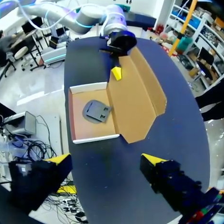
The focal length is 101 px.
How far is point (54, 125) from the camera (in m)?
1.005
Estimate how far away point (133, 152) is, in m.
0.318
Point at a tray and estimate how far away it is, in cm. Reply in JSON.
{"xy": [90, 139], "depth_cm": 28.7}
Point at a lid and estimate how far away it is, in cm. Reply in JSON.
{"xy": [136, 96], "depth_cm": 23.0}
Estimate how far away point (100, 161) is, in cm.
30.5
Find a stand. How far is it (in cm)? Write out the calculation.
Pixel: (97, 110)
Endpoints: (92, 122), (100, 102)
Span in the image = sqrt((100 - 92)^2 + (122 - 102)^2) = 22 px
Real span ≈ 7.5 cm
Distance from the camera = focal length * real span / span in the image = 101 * 7.5 / 22 = 34.4 cm
